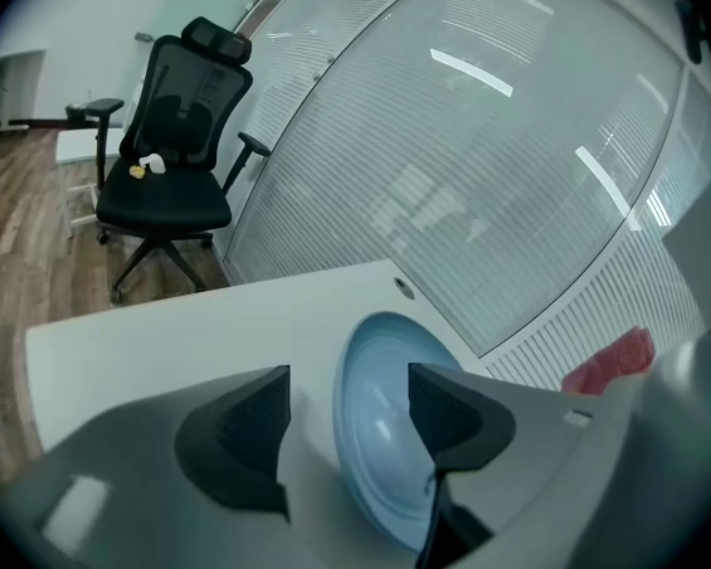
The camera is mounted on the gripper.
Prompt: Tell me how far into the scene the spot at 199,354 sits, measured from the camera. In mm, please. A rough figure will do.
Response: approximately 97 millimetres

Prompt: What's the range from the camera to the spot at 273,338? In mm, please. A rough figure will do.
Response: approximately 144 millimetres

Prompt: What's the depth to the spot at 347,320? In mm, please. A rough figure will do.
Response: approximately 223 millimetres

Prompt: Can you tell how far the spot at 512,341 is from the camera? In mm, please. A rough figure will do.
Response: approximately 412 millimetres

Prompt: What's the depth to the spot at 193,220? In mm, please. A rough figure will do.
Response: approximately 544 millimetres

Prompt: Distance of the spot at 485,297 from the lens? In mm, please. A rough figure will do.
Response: approximately 451 millimetres

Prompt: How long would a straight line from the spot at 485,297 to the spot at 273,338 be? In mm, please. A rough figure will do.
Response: approximately 513 millimetres

